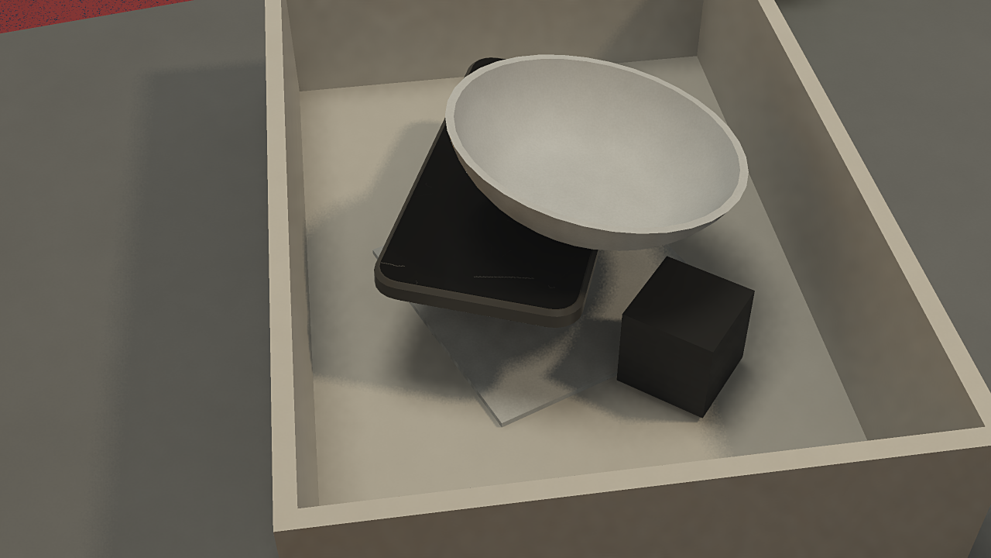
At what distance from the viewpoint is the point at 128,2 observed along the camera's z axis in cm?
202.1

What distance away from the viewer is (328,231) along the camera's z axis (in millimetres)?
517

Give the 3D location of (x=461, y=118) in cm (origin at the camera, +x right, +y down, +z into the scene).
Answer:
(-1.2, -5.6, 44.8)

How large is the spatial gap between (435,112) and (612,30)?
0.091 meters

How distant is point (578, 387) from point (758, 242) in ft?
0.357

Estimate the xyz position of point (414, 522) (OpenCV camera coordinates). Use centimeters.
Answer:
(-2.1, 6.3, 33.2)

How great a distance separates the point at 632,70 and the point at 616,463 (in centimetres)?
15.2

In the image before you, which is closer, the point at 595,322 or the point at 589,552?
the point at 589,552

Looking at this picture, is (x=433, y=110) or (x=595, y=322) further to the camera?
(x=433, y=110)

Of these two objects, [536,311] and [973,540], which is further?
[536,311]

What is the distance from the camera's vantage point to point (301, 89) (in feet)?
1.922

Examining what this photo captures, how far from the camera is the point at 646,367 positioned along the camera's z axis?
1.449 ft

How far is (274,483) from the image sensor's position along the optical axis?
33.7 cm

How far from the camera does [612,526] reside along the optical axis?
0.346 metres

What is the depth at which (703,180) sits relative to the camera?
45.9 cm

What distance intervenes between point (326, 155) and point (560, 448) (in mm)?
187

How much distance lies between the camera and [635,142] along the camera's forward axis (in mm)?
481

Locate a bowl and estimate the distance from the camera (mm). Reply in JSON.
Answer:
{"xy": [594, 151], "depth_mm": 479}
